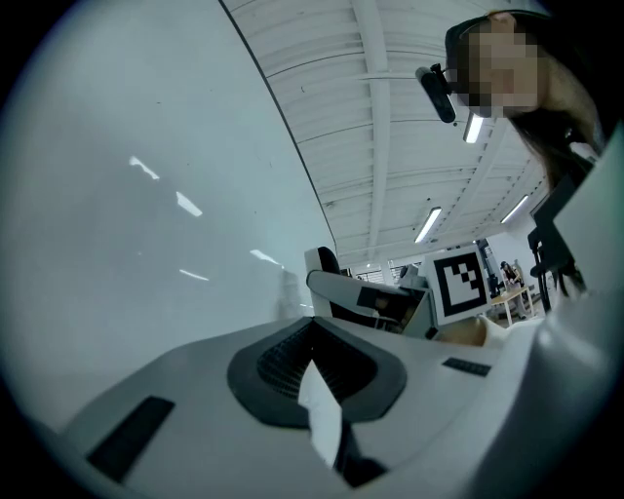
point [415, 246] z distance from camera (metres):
3.87
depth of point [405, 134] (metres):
1.31
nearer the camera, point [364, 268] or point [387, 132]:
point [387, 132]
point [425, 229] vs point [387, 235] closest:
point [425, 229]
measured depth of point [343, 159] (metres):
1.66
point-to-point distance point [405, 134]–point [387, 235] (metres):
2.35
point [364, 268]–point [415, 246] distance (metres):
1.76
